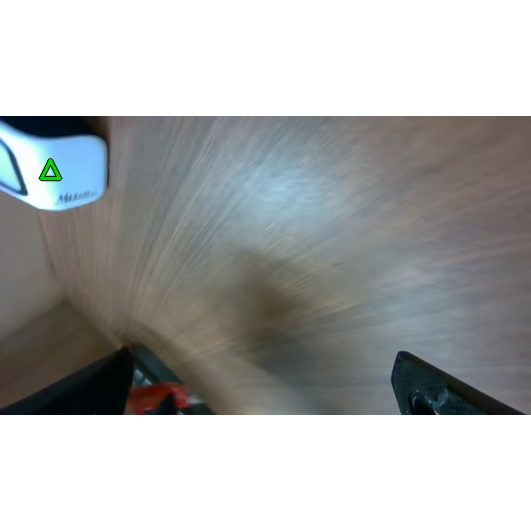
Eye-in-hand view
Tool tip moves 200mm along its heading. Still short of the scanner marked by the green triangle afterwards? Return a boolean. False
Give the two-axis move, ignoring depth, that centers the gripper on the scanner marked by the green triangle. 172mm to the left, then 52mm up
